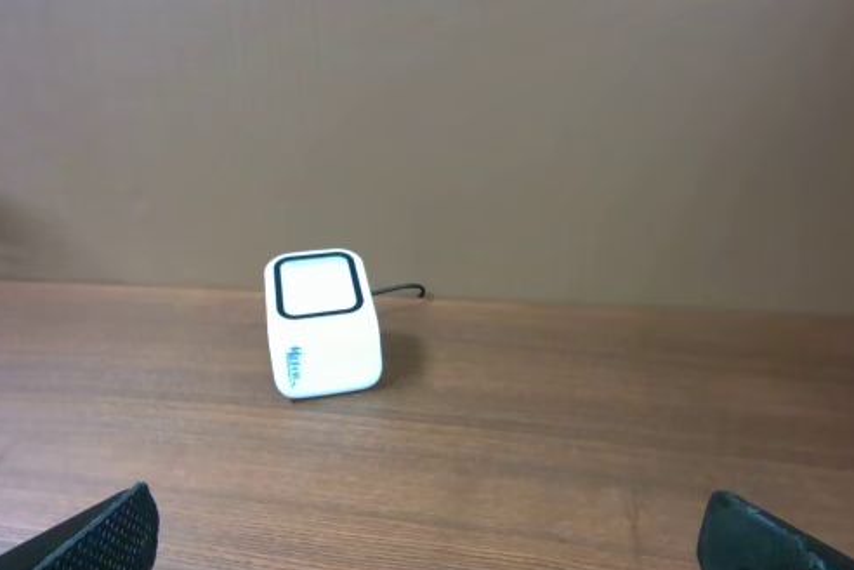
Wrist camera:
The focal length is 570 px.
Distance from the claw tips to the white scanner is estimated at 38 centimeters.
